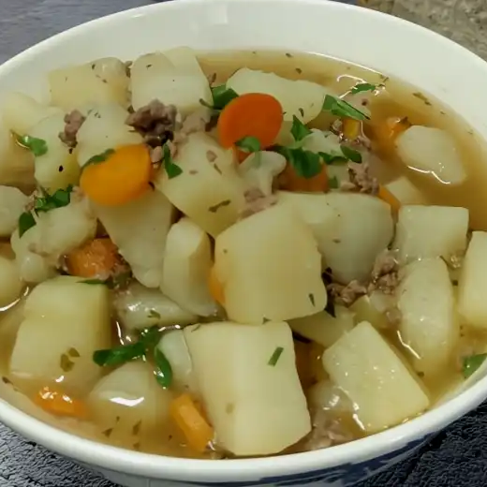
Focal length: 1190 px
> Range to pixel x=173, y=367?
32.9 cm
> Can you tell if the chopped parsley near x=139, y=353 is more than 80 cm away from the camera? Reply YES or NO.
NO
> the depth at the diced potato cube near x=250, y=385?
30.9 cm
> How far is the carrot slice near x=118, y=176 from where the picture was taken?
33.5 cm
> Pixel x=413, y=310 is less than 10 cm from camera, true? Reply YES or NO.
NO
> the depth at pixel x=16, y=375?
33.0 cm
